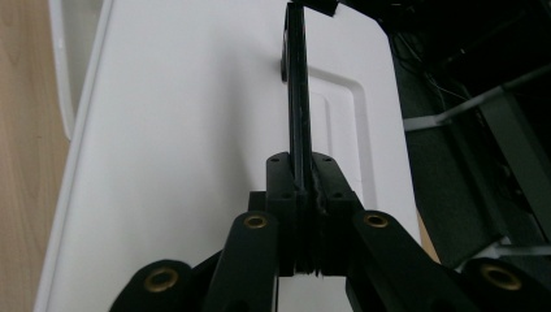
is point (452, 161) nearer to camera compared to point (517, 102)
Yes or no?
no
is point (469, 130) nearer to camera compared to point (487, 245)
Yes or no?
no
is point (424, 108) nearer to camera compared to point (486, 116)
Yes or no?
no
